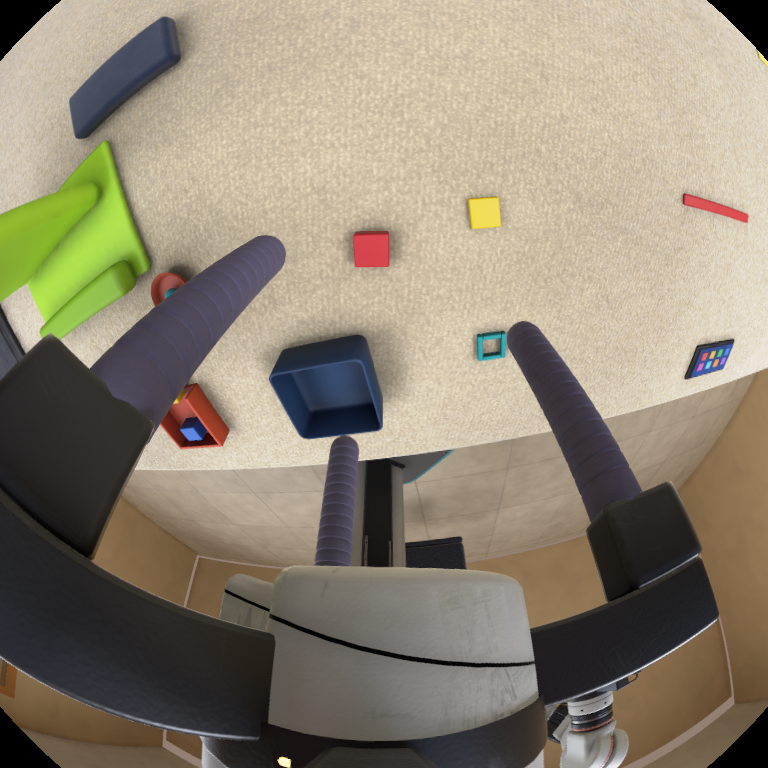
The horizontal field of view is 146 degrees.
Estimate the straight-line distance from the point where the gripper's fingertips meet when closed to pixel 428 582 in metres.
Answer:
0.113

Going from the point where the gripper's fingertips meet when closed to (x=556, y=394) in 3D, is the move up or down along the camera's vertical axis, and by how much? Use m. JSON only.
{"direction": "down", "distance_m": 0.019}

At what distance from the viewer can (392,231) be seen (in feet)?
0.840

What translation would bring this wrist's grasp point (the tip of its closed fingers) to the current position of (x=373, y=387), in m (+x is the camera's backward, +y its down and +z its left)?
(-0.181, 0.019, 0.009)

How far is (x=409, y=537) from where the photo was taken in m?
2.462

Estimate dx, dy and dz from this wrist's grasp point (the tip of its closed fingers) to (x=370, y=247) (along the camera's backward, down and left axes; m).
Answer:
(-0.110, -0.106, 0.010)

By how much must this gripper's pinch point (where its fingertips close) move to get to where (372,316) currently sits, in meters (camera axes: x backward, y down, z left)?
(-0.174, -0.056, 0.010)

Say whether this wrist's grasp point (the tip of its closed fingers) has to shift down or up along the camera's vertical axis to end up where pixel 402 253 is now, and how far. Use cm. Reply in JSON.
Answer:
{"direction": "up", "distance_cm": 10.9}

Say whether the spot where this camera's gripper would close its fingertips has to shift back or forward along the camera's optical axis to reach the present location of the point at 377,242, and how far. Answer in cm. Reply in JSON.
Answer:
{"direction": "forward", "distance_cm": 10.7}

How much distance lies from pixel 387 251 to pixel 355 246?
0.029 metres

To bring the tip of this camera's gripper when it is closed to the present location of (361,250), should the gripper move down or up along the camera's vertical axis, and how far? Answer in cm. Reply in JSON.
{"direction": "up", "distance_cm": 10.4}

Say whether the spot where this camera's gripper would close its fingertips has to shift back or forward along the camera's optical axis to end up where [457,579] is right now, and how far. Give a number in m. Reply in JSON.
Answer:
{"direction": "back", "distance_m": 0.103}

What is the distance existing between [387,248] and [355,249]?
0.029m

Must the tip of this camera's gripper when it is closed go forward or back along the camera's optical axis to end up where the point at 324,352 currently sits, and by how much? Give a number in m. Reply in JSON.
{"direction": "forward", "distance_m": 0.167}

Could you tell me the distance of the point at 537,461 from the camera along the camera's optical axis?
1.744 metres

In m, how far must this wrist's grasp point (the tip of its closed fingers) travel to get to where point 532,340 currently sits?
0.068

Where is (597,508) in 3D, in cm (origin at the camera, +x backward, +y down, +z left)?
(-5.9, 3.2, -5.5)

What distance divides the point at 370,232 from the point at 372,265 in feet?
0.101

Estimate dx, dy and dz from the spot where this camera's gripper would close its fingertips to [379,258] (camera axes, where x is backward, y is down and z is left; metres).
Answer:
(-0.116, -0.098, 0.002)

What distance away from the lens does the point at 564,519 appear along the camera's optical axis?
2.432 metres
